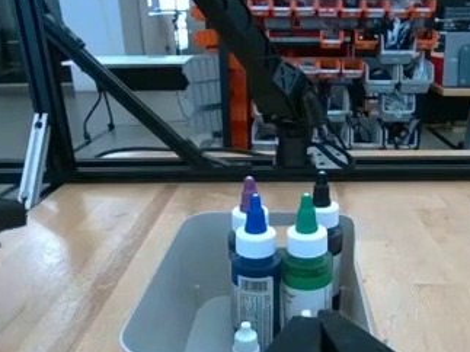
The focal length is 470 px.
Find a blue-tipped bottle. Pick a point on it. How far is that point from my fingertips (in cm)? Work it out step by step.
Where the fingertips would meet: at (317, 327), depth ~ 10.9 cm
Blue-tipped bottle: at (255, 259), depth ~ 31.5 cm
Ahead = object depth - fingertip depth = 31.5 - 10.9 = 20.6 cm
Right of the fingertips ~ -2.2 cm
Down from the fingertips ~ -1.0 cm
Distance = sqrt(ahead**2 + right**2 + down**2) = sqrt(20.6**2 + (-2.2)**2 + (-1.0)**2) = 20.7 cm
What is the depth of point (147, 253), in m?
0.509
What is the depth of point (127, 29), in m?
4.557
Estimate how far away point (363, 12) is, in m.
2.040
